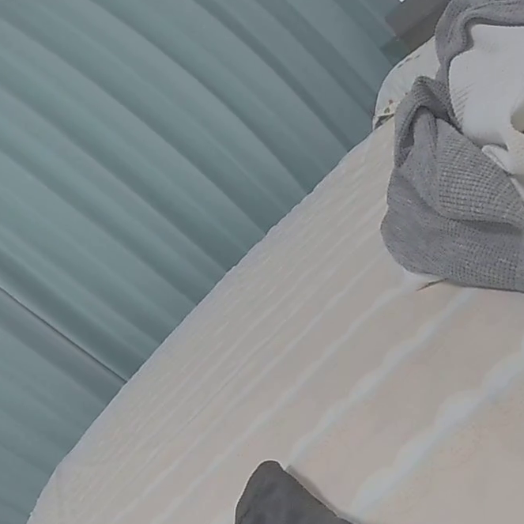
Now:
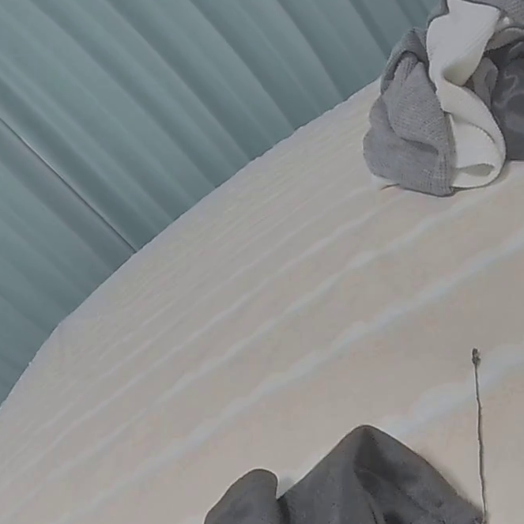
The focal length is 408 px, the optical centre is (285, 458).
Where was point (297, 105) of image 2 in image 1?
[265, 210]
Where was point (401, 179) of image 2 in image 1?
[457, 273]
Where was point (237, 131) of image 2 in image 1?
[212, 248]
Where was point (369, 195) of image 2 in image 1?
[411, 300]
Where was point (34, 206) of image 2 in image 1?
[17, 348]
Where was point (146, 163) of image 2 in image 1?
[123, 291]
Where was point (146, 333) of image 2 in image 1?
[152, 506]
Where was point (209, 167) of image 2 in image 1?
[190, 288]
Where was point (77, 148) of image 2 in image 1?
[52, 284]
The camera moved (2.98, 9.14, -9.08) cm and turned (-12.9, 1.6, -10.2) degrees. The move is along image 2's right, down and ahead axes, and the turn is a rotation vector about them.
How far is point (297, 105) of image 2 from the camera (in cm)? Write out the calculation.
Match in image 1: (265, 210)
Lens distortion: too large to triangulate
Estimated depth ≈ 110.6 cm
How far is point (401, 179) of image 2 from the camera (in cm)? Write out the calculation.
Match in image 1: (457, 273)
Lens distortion: too large to triangulate
Estimated depth ≈ 29.5 cm
